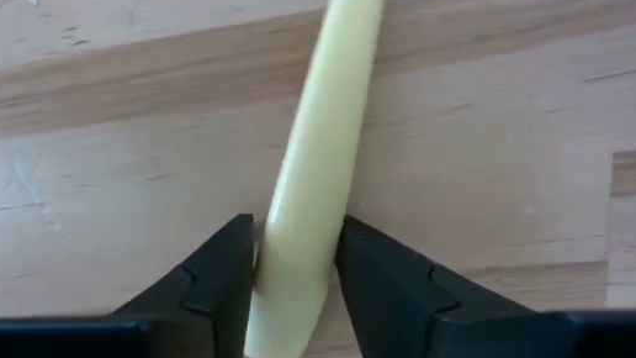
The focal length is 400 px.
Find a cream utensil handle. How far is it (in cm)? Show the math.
Position in the image: (316, 172)
Edges: (289, 144), (354, 159)
Apparent size = √((354 − 289)² + (159 − 144)²) = 67 px
True size ≈ 1.5 cm
Distance = focal length × true size ÷ apparent size = 400 × 1.5 ÷ 67 = 9.0 cm
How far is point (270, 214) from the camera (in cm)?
9.2
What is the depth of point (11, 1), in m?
0.087
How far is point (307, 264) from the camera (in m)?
0.092
